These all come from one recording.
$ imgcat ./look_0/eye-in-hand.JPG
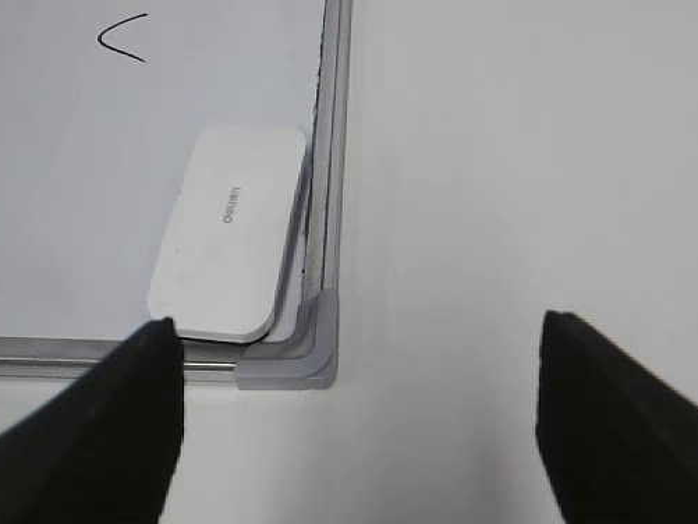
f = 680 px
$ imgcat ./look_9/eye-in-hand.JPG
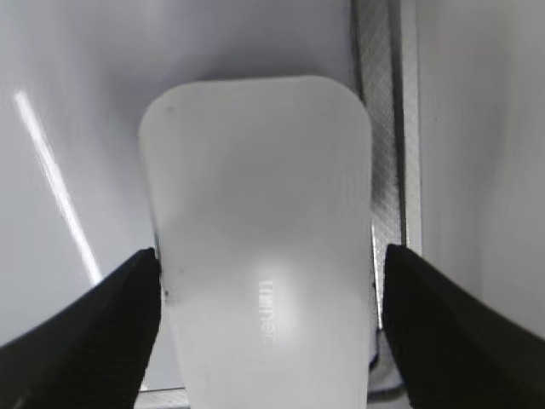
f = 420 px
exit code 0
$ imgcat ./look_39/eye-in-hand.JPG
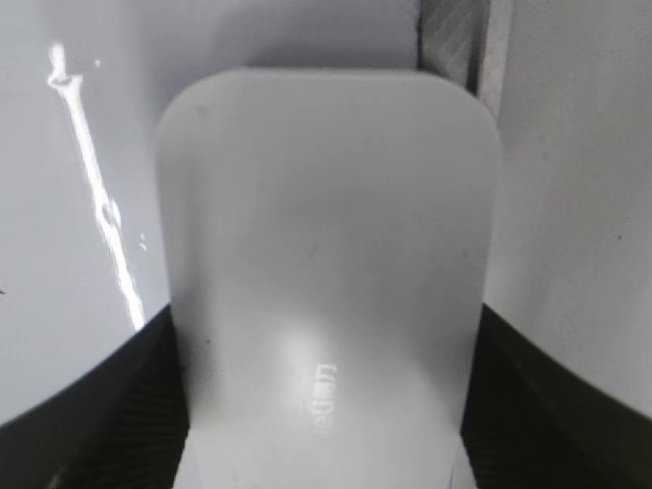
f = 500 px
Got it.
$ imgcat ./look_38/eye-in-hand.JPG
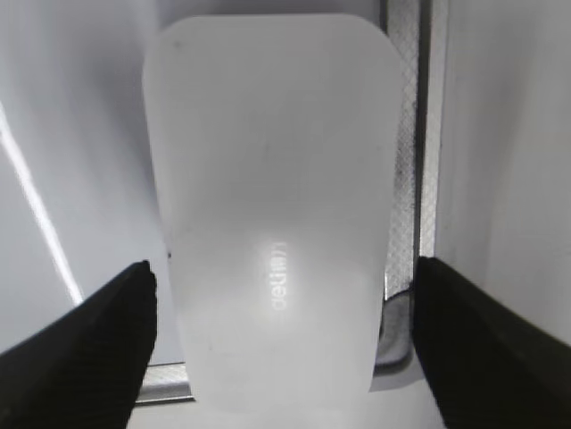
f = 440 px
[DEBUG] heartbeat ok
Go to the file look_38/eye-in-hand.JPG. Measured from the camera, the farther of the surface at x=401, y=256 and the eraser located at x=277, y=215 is the surface at x=401, y=256.
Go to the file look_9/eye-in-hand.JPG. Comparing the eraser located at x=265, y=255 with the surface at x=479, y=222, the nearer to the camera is the eraser located at x=265, y=255.
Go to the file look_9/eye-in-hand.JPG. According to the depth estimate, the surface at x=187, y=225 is 0.117 m from the camera.
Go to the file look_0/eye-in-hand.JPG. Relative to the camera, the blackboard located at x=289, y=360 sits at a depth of 0.335 m.
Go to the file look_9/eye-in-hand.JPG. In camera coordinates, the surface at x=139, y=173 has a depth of 0.147 m.
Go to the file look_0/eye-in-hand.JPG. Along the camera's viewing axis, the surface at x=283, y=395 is 0.343 m out.
